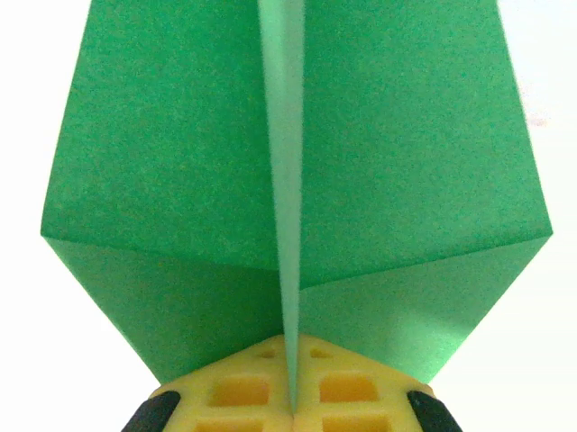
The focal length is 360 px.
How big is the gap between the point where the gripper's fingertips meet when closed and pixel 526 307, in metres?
0.095

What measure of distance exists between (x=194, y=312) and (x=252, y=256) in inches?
0.74

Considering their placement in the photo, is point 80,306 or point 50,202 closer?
point 50,202

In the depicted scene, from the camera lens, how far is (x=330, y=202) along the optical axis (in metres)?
0.069

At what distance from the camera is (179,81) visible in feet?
0.210

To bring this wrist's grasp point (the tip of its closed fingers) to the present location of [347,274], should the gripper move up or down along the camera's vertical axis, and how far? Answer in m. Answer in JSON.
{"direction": "up", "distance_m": 0.025}

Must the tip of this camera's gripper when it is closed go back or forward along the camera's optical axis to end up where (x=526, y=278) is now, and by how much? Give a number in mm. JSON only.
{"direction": "forward", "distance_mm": 33}

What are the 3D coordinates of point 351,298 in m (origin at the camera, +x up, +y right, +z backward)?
(-0.016, 0.013, -0.074)

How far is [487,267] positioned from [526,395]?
0.334ft

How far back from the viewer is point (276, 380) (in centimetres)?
6.8

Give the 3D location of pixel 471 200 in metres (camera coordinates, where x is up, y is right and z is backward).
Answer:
(0.004, 0.037, -0.072)

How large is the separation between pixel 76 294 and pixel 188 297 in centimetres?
9.7

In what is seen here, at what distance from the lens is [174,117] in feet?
0.210

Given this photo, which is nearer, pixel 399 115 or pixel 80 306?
pixel 399 115

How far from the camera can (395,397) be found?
62 millimetres

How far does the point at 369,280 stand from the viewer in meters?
0.071

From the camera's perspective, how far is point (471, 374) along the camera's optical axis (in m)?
0.139

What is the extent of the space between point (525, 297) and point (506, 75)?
0.300 ft

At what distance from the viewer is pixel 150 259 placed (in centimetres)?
6.2

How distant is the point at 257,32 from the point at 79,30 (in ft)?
0.265

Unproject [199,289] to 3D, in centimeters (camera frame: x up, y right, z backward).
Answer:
(-1.3, -1.7, -6.7)

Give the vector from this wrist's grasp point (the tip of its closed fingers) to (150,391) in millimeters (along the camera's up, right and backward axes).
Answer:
(-38, -60, -57)

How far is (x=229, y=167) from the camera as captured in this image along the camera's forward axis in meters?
0.065

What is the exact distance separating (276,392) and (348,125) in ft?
0.170

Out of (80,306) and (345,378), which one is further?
(80,306)
